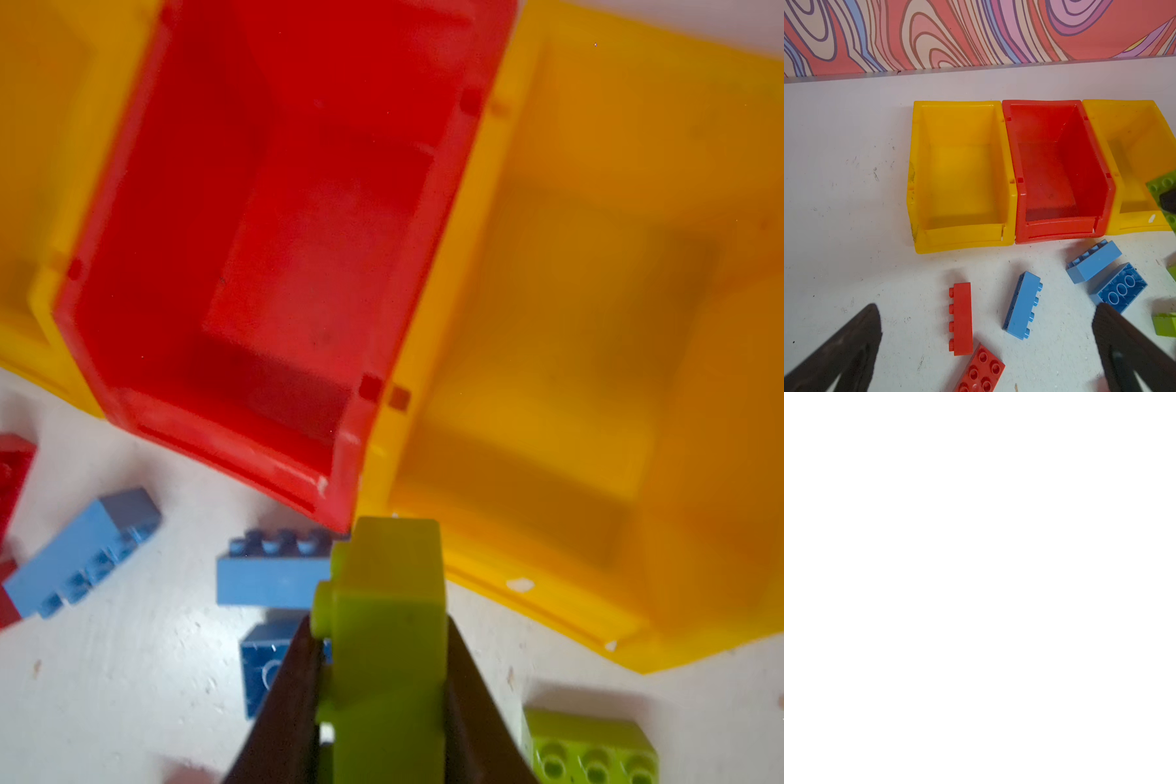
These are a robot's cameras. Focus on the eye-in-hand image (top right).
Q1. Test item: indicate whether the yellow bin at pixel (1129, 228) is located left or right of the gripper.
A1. right

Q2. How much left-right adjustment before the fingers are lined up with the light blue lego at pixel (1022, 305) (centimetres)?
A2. right by 4 cm

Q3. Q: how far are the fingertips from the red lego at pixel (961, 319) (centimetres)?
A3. approx. 16 cm

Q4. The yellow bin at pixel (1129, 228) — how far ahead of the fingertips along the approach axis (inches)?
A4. approx. 7 in

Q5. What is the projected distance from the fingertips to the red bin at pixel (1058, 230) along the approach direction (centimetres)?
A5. approx. 17 cm

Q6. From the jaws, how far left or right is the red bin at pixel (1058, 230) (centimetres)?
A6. right by 9 cm

